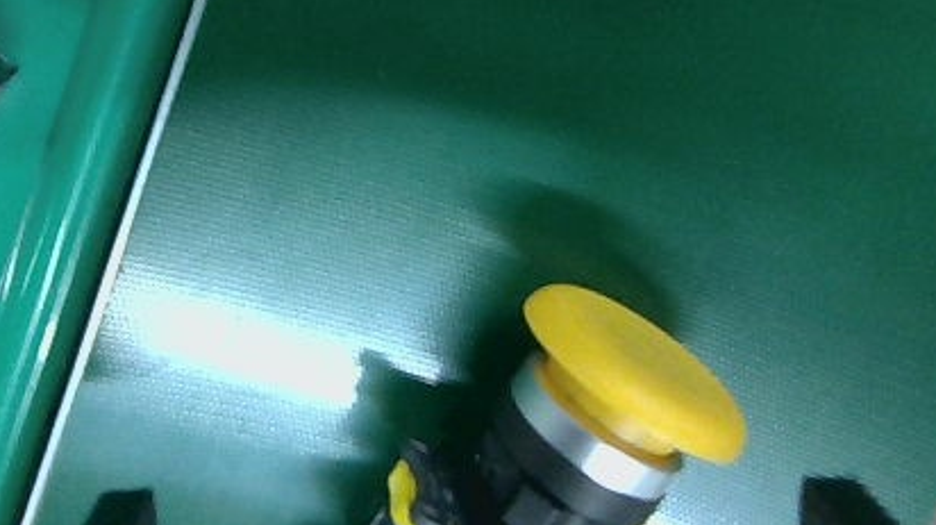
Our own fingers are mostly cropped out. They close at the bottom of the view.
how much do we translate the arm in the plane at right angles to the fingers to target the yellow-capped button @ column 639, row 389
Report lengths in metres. right 0.024, up 0.020
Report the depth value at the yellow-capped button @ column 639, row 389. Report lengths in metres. 0.154
